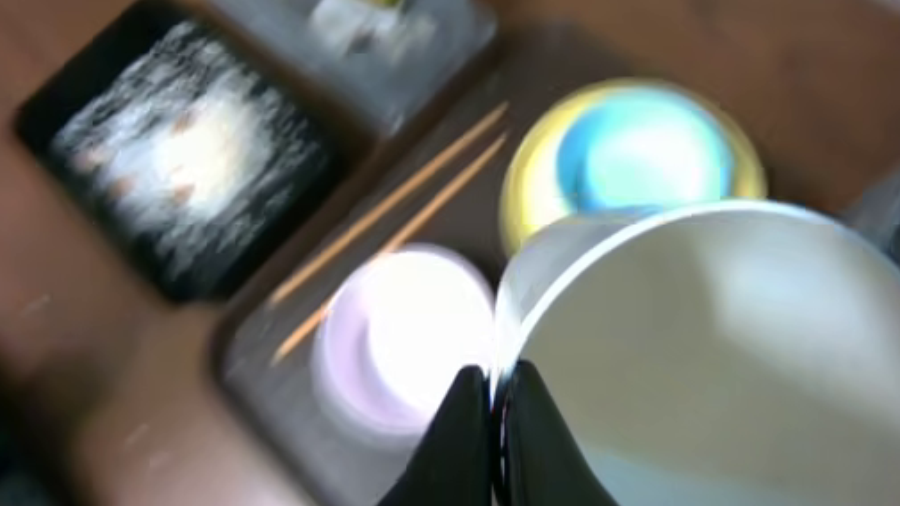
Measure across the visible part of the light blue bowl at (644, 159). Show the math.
Physical size: about 11.8 cm
Opposite edges: (558, 148), (729, 148)
Size in pixels = 729 - 558 = 171 px
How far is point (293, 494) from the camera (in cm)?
40.4
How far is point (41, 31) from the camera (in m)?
0.588
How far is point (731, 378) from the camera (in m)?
0.132
